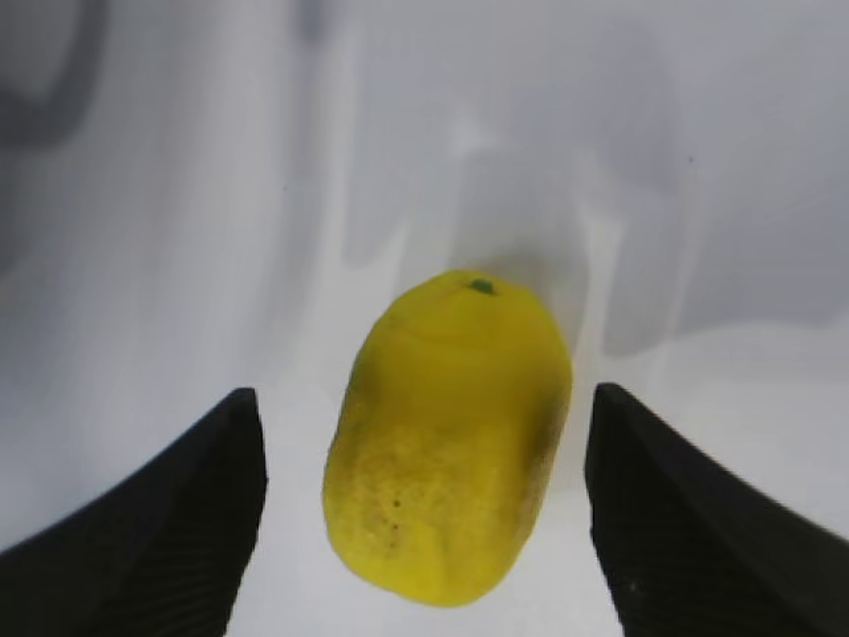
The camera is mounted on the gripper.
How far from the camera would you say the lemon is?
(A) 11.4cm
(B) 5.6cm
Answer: A
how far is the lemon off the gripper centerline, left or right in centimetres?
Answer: Right 0.5cm.
